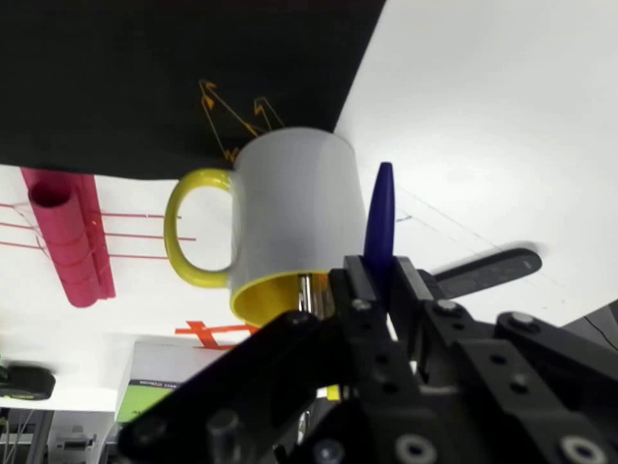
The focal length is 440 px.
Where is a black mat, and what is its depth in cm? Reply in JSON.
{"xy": [131, 77], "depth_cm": 22.4}
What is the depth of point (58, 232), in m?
0.297
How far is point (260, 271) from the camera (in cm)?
21.7
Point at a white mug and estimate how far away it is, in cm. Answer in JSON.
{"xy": [301, 200], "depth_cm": 23.1}
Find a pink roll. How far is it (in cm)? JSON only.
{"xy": [70, 258], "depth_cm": 32.3}
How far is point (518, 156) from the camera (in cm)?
28.9
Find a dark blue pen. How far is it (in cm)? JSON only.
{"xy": [380, 209], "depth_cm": 16.1}
